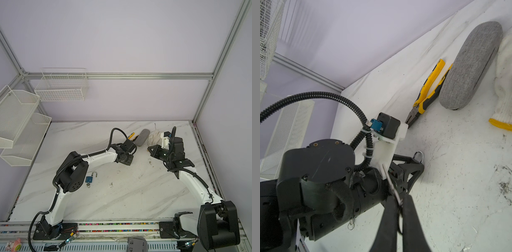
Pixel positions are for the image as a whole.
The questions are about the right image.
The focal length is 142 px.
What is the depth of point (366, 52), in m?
0.57
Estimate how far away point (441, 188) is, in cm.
26.2
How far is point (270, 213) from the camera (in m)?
0.16
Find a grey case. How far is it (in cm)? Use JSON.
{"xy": [471, 65], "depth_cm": 24.7}
